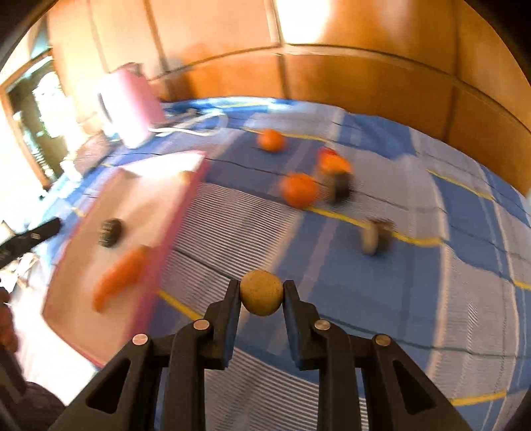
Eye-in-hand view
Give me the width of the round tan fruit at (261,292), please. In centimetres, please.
2.2 centimetres
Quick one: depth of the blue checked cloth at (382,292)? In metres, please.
0.148 metres
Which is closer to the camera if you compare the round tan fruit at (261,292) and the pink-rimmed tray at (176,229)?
the round tan fruit
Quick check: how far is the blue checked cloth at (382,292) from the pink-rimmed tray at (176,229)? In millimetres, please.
215 millimetres
